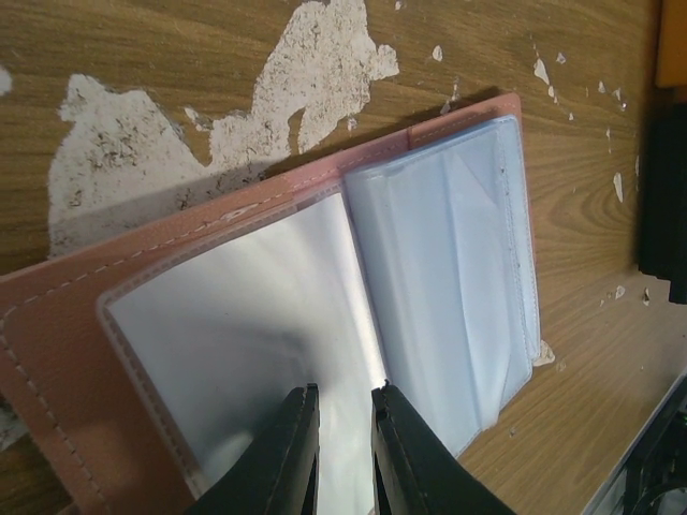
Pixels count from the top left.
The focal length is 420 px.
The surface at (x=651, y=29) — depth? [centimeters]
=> approximately 24.6 centimeters
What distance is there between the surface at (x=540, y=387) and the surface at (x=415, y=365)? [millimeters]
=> approximately 118 millimeters
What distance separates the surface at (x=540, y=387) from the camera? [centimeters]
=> approximately 20.3 centimeters
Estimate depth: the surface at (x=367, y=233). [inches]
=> approximately 4.1 inches
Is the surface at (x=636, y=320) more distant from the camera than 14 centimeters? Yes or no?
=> yes
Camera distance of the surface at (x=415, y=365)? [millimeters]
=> approximately 118 millimeters
